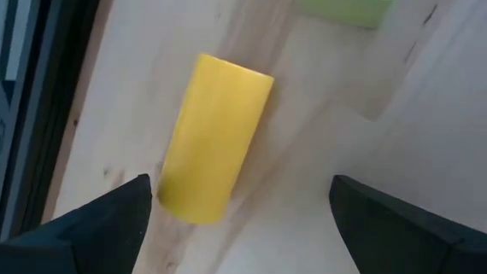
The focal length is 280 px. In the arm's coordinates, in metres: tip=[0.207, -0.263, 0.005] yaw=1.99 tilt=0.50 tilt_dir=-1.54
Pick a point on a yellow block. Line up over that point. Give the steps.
Yellow block: pixel (215, 137)
Where the gripper would land: (254, 179)
Offset right in the image ≈ -0.005 m
Offset up in the image ≈ 0.022 m
Image right, in the arm's axes = (cos(yaw), sin(yaw)) = (cos(1.99), sin(1.99)) = (-0.407, 0.913)
Image up, in the arm's axes = (-sin(yaw), cos(yaw)) = (-0.913, -0.407)
Move = offset right × image right + offset up × image up = -0.005 × (-0.407, 0.913) + 0.022 × (-0.913, -0.407) = (-0.018, -0.014) m
Target = tip + move = (0.207, -0.263) + (-0.018, -0.014) = (0.189, -0.277) m
Length of the move = √((-0.018)² + (-0.014)²) = 0.023 m
Lined up to begin with (within 0.02 m)? 0.023 ≥ 0.02, so no
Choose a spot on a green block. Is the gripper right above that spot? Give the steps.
Green block: pixel (349, 2)
Where the gripper would land: (254, 179)
Offset right in the image ≈ 0.033 m
Offset up in the image ≈ 0.063 m
Image right, in the arm's axes = (cos(yaw), sin(yaw)) = (cos(1.99), sin(1.99)) = (-0.407, 0.913)
Image up, in the arm's axes = (-sin(yaw), cos(yaw)) = (-0.913, -0.407)
Move = offset right × image right + offset up × image up = 0.033 × (-0.407, 0.913) + 0.063 × (-0.913, -0.407) = (-0.071, 0.004) m
Target = tip + move = (0.207, -0.263) + (-0.071, 0.004) = (0.136, -0.259) m
Length of the move = √((-0.071)² + 0.004²) = 0.071 m
Lined up (within 0.02 m)? 0.071 ≥ 0.02, so no
